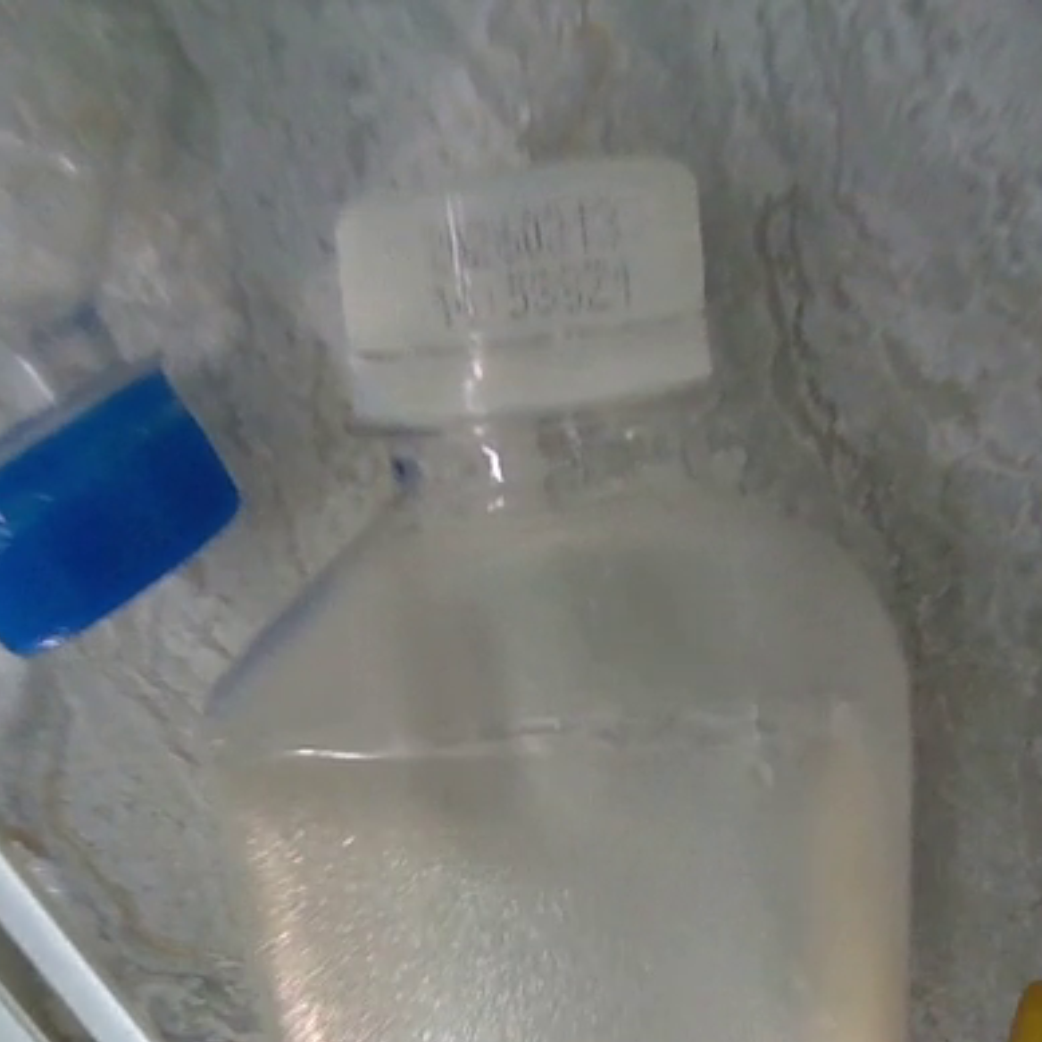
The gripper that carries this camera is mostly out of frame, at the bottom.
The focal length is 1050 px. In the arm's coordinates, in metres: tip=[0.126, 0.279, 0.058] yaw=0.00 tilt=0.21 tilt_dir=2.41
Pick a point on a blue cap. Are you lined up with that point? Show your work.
Blue cap: pixel (76, 512)
Where the gripper would land: (548, 812)
Offset right in the picture ≈ -0.043 m
Offset up in the picture ≈ 0.044 m
Picture right, in the arm's axes = (cos(yaw), sin(yaw)) = (cos(0.00), sin(0.00)) = (1.000, 0.000)
Picture up, in the arm's axes = (-sin(yaw), cos(yaw)) = (0.000, 1.000)
Move = offset right × picture right + offset up × picture up = -0.043 × (1.000, 0.000) + 0.044 × (0.000, 1.000) = (-0.043, 0.044) m
Target = tip + move = (0.126, 0.279) + (-0.043, 0.044) = (0.083, 0.323) m
Length of the move = √((-0.043)² + 0.044²) = 0.062 m
Lined up (within 0.02 m)? 0.062 ≥ 0.02, so no
